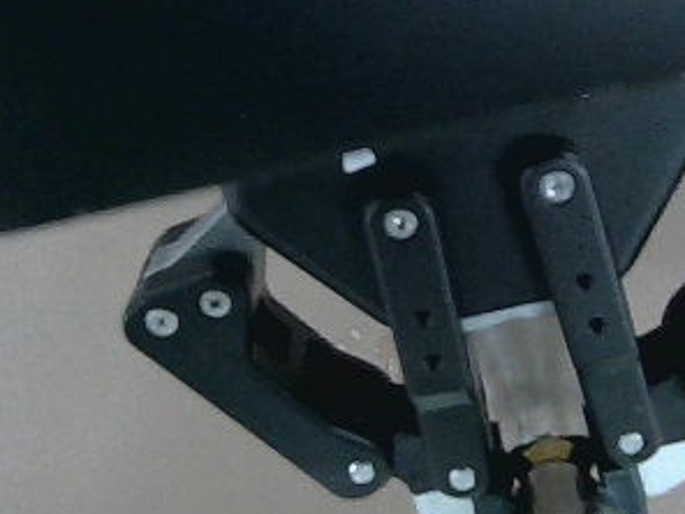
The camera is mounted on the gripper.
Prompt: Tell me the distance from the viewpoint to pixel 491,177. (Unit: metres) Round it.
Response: 0.16 m

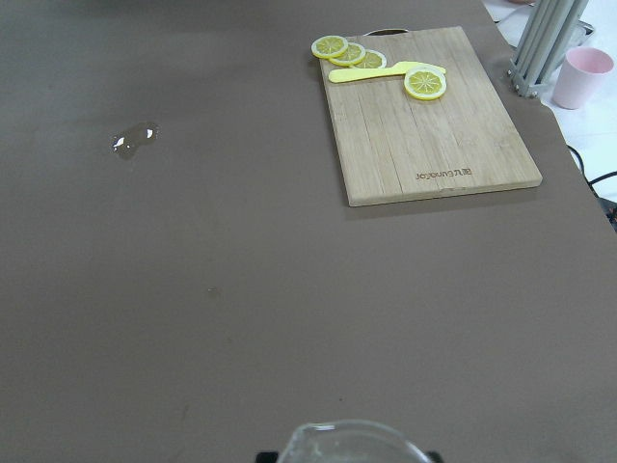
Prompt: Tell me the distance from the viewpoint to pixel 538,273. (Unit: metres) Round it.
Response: 0.49 m

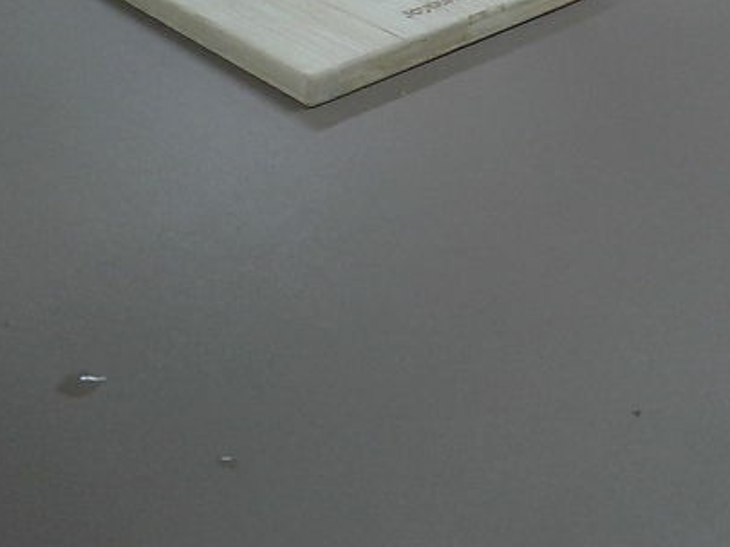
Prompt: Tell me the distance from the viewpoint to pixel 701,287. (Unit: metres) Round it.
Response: 0.30 m

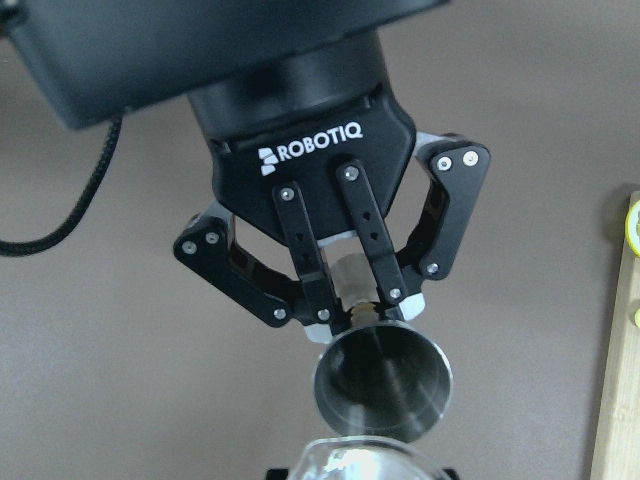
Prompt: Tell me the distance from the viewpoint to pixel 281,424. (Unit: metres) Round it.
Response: 0.39 m

